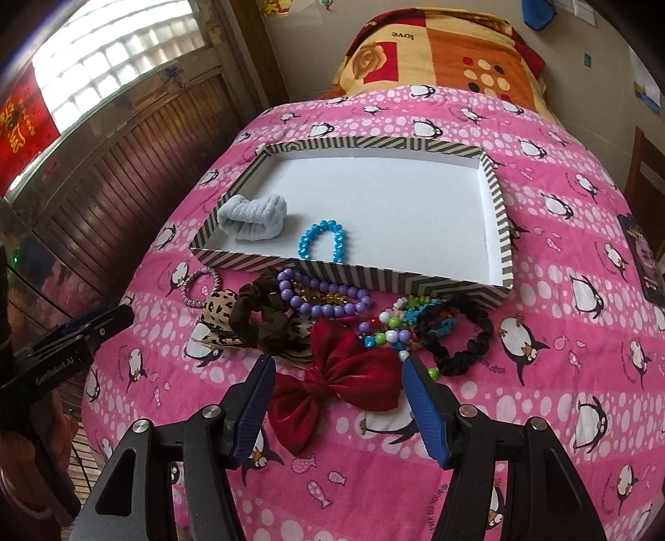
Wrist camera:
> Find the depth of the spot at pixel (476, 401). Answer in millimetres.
160
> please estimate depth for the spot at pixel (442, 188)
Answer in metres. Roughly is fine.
0.28
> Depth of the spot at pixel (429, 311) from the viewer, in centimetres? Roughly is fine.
18
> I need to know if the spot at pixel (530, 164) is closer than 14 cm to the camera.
no
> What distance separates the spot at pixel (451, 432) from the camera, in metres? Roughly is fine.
0.07
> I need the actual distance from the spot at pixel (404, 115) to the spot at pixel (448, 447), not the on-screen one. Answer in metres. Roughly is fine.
0.49
